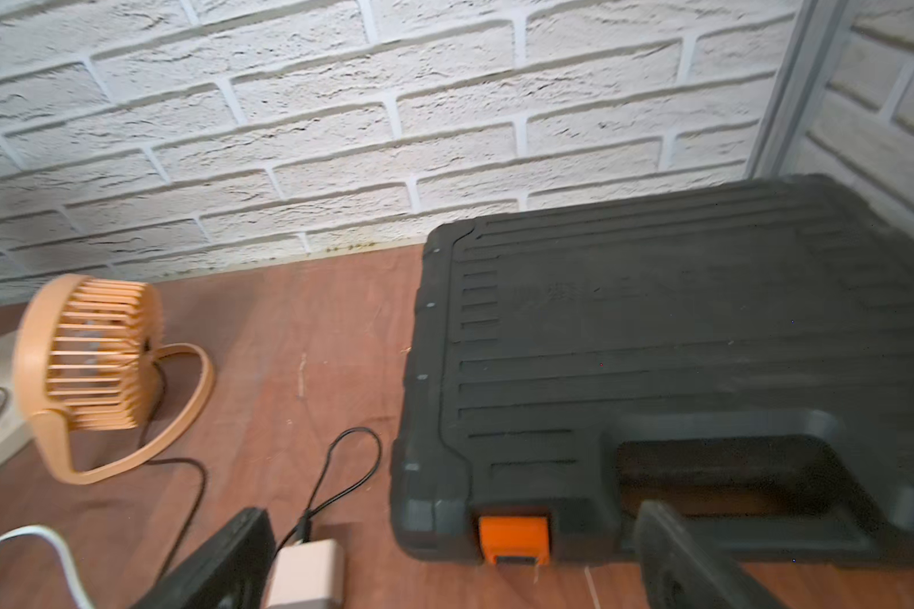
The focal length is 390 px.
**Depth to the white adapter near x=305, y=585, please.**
Around 24.5 cm.

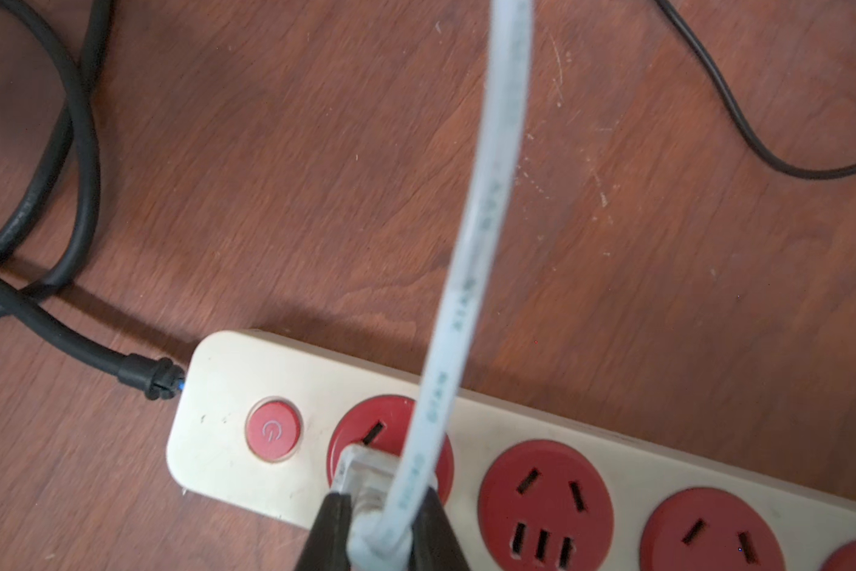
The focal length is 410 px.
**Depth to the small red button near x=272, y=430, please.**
Around 11.7 cm.

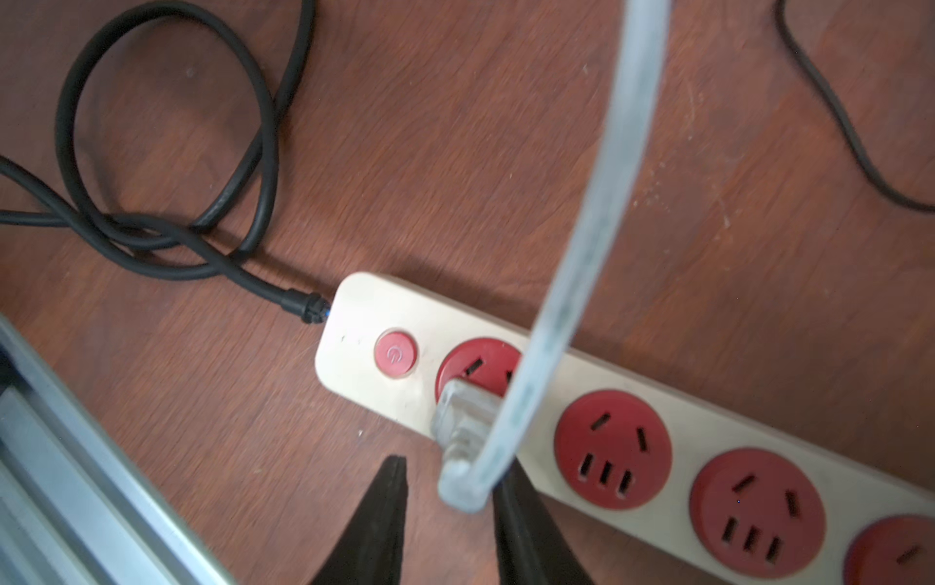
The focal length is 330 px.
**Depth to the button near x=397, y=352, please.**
Around 12.4 cm.

